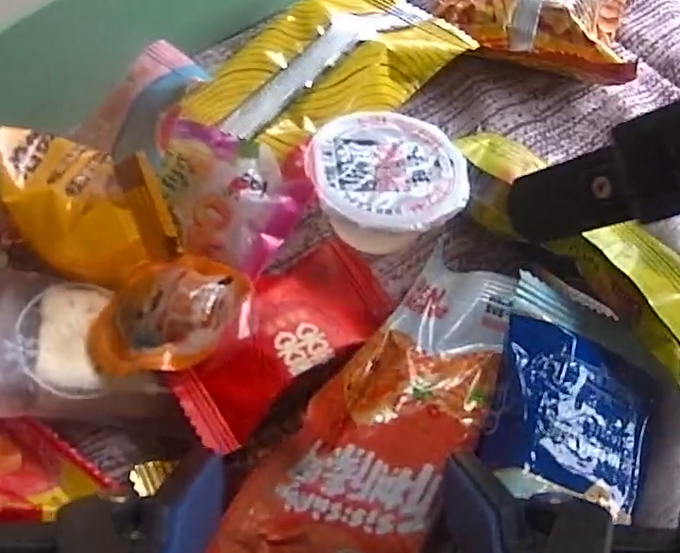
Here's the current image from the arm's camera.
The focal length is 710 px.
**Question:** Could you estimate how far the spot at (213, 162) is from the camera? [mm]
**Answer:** 206 mm.

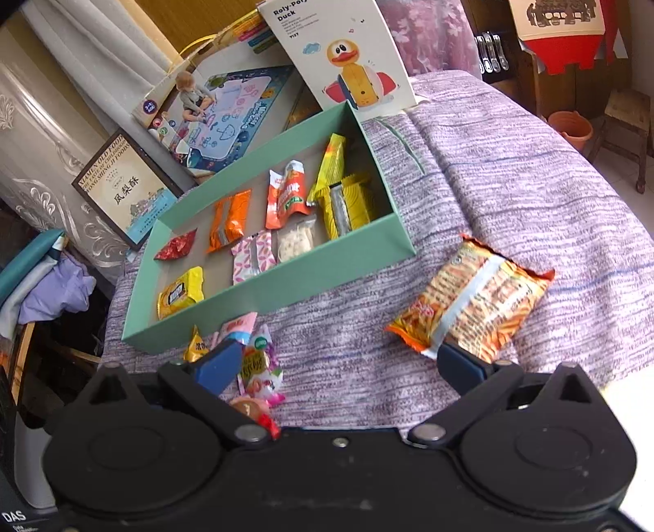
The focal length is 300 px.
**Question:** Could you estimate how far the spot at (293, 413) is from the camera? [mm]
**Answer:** 235 mm.

